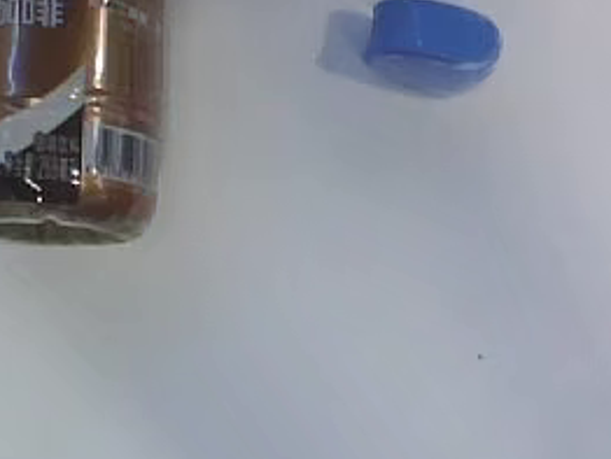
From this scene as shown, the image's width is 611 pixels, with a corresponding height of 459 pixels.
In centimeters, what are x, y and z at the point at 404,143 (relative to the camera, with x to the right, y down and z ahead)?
(3.2, -2.8, 36.8)

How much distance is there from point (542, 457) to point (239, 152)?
0.138m

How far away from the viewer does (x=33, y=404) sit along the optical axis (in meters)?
0.340

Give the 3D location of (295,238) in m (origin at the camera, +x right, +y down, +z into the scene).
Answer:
(-0.003, 0.003, 0.359)

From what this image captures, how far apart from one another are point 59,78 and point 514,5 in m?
0.161

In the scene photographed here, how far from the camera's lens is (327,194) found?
0.362 meters

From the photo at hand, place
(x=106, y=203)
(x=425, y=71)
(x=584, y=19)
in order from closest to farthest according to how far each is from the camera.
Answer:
(x=106, y=203), (x=425, y=71), (x=584, y=19)

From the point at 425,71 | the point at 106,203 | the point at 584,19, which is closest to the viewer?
the point at 106,203

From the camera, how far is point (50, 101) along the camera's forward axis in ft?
0.955

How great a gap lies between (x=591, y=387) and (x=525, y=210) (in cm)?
6.2

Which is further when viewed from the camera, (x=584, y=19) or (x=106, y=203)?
(x=584, y=19)

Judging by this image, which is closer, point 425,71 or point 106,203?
point 106,203

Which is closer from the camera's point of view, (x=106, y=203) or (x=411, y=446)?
(x=106, y=203)

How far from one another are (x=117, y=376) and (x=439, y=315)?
0.103 meters

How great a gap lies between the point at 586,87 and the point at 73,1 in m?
0.175

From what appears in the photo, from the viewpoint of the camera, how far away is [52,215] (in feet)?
0.961

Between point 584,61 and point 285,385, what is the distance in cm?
14.6

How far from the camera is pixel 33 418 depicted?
340 mm

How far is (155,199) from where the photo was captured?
31.7 cm

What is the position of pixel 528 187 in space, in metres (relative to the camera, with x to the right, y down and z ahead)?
(0.073, -0.014, 0.375)

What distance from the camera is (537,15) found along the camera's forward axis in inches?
14.99

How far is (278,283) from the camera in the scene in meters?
0.357

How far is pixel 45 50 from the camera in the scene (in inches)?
11.53
